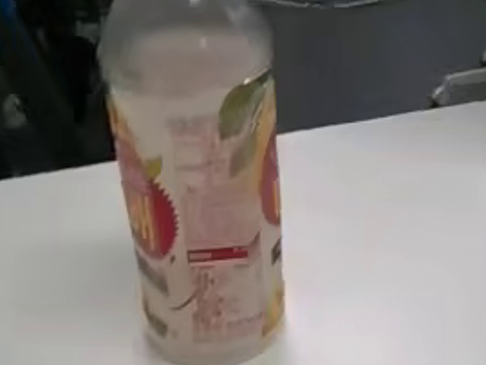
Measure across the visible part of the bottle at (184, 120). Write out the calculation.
True size ≈ 6.5 cm
Opposite edges: (111, 125), (275, 114)
Apparent size = √((275 − 111)² + (125 − 114)²) = 164 px
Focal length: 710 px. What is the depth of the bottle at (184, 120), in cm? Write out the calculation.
Depth = focal length × true size ÷ apparent size = 710 × 6.5 ÷ 164 = 28.1 cm
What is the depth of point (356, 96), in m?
2.53
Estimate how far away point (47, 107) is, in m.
0.71
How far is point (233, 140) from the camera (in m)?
0.27
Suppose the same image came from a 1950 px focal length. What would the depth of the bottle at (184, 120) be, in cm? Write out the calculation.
Depth = focal length × true size ÷ apparent size = 1950 × 6.5 ÷ 164 = 77.3 cm
